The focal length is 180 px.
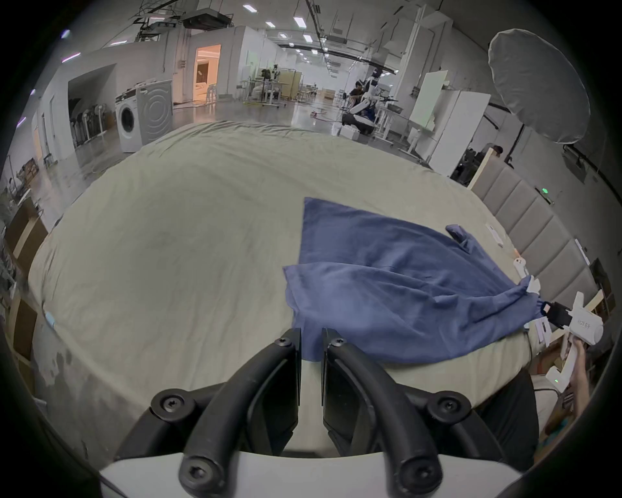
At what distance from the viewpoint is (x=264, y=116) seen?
3079 millimetres

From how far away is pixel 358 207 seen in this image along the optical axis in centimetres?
41.4

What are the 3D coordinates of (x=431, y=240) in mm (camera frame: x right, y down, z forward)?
(278, -22, 369)

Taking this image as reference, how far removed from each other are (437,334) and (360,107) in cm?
416.7

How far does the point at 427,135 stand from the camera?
9.513ft

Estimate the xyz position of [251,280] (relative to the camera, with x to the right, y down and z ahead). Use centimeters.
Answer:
(-8.0, 4.2, 23.9)

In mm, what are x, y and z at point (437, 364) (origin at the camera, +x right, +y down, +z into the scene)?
(190, 173, 199)

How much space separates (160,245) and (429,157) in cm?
402.5

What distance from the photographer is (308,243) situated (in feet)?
0.988

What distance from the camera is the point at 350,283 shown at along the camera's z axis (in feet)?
0.819

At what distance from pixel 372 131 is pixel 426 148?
1.193m

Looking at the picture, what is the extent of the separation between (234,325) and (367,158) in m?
0.760

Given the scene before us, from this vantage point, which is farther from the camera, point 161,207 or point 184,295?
point 161,207

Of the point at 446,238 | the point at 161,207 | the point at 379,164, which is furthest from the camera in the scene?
the point at 379,164

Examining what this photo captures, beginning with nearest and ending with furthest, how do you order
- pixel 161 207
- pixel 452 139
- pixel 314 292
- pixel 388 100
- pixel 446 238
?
pixel 314 292 → pixel 161 207 → pixel 446 238 → pixel 452 139 → pixel 388 100

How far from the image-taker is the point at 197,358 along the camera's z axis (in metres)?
0.156

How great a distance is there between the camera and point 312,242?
0.998ft

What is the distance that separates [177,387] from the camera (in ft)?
0.414

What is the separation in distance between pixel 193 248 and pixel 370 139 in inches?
153.36

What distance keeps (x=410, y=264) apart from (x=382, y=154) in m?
0.737

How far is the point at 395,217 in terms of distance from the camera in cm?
42.6

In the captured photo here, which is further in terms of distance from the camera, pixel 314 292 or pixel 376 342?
pixel 314 292
